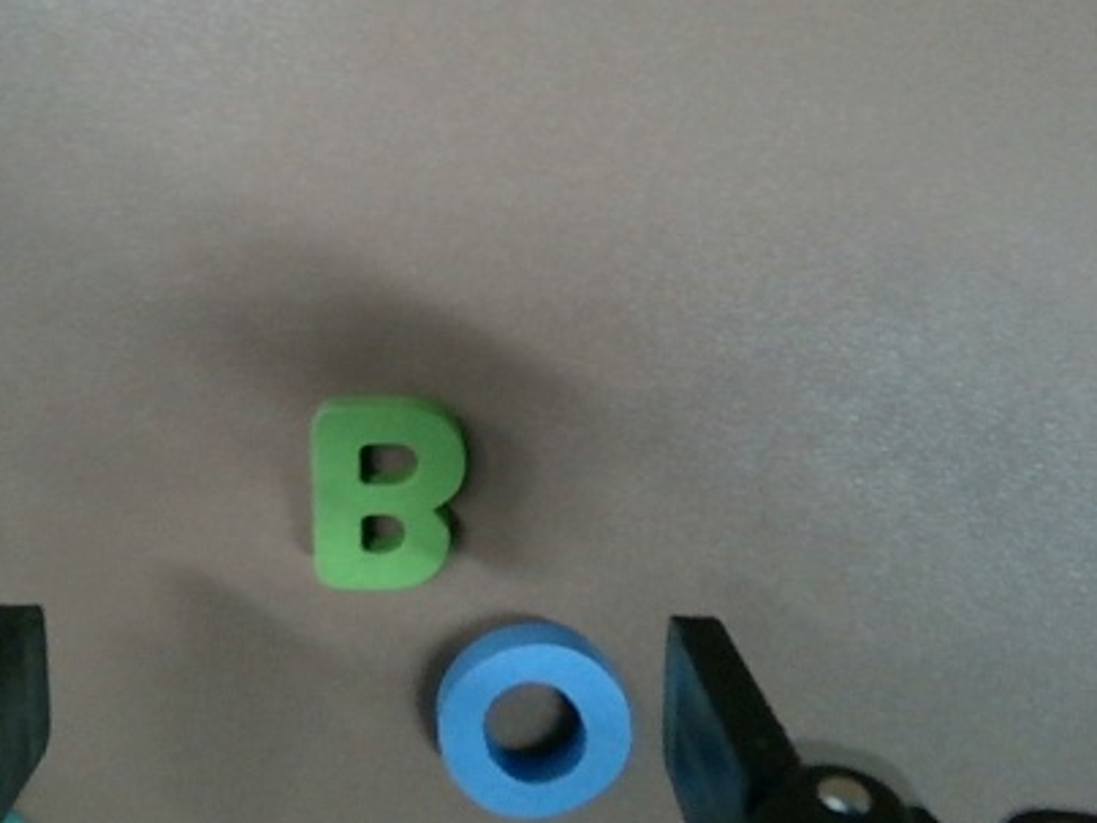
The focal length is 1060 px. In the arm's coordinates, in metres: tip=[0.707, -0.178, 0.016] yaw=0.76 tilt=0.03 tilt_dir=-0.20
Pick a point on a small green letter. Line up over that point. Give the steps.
Small green letter: pixel (381, 533)
Spot straight below the gripper: (362, 611)
Offset right in the picture ≈ 0.004 m
Offset up in the picture ≈ 0.014 m
Picture right, in the arm's axes = (cos(yaw), sin(yaw)) = (cos(0.76), sin(0.76)) = (0.725, 0.689)
Picture up, in the arm's axes = (-sin(yaw), cos(yaw)) = (-0.689, 0.725)
Move = offset right · picture right + offset up · picture up = 0.004 · (0.725, 0.689) + 0.014 · (-0.689, 0.725) = (-0.007, 0.013) m
Target = tip + move = (0.707, -0.178) + (-0.007, 0.013) = (0.700, -0.165) m
Length of the move = √((-0.007)² + 0.013²) = 0.015 m
Lined up already (within 0.02 m)? 0.015 < 0.02, so yes
